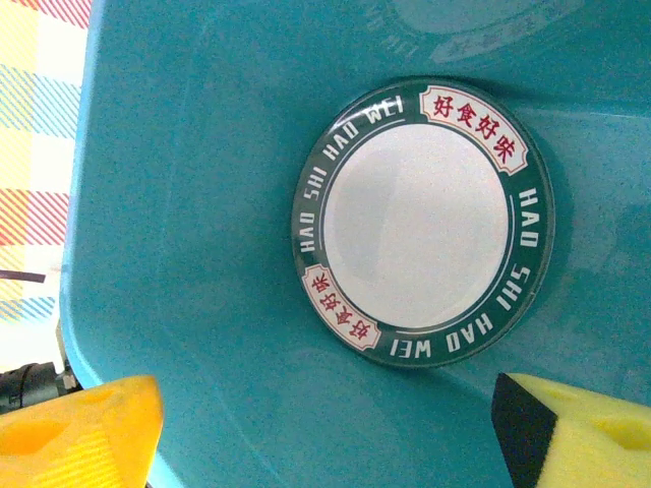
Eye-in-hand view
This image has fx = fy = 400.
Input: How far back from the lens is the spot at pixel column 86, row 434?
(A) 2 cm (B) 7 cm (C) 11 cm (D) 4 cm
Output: (B) 7 cm
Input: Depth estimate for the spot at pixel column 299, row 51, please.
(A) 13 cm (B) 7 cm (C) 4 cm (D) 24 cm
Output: (D) 24 cm
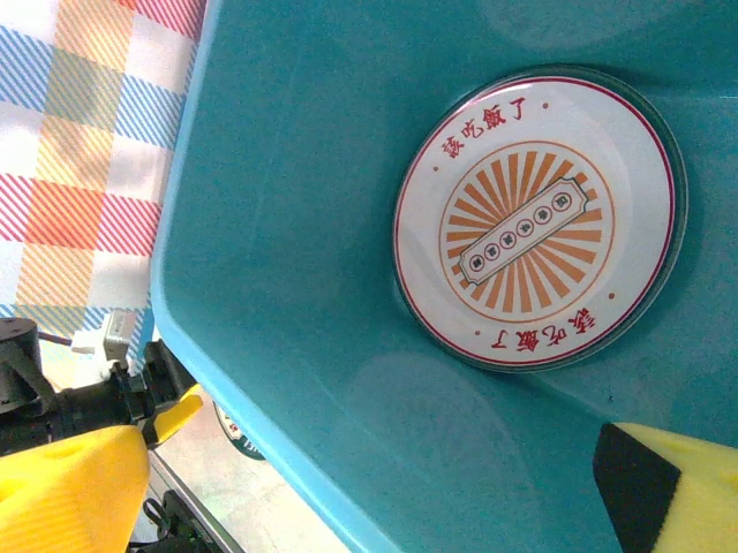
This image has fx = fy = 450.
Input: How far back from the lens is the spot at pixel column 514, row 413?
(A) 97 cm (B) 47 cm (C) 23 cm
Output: (C) 23 cm
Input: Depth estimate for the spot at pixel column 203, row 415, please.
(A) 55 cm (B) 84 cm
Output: (A) 55 cm
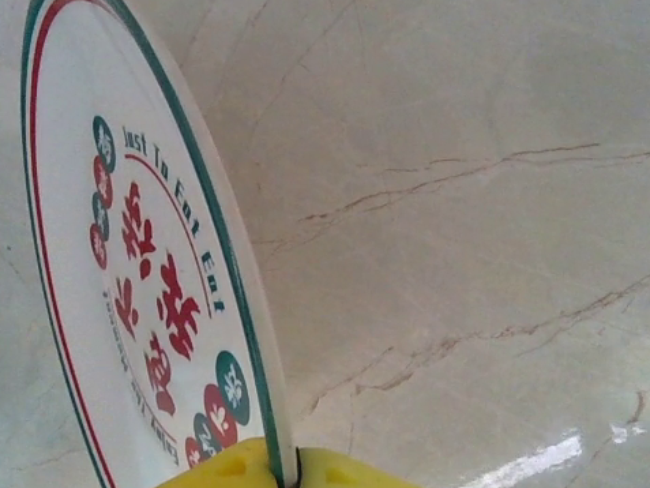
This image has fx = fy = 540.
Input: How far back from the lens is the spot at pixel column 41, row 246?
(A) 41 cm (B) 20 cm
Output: (B) 20 cm
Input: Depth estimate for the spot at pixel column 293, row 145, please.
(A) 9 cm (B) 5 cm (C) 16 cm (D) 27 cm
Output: (C) 16 cm
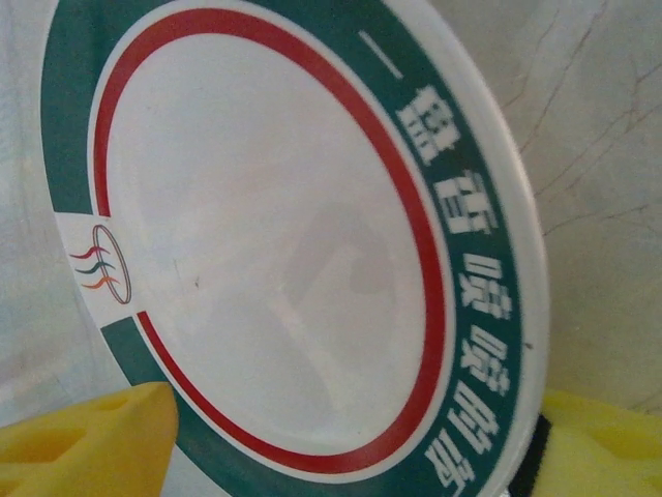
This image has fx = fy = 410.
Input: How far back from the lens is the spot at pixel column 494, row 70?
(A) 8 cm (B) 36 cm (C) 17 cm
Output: (A) 8 cm
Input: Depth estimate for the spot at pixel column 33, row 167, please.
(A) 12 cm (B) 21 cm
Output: (B) 21 cm
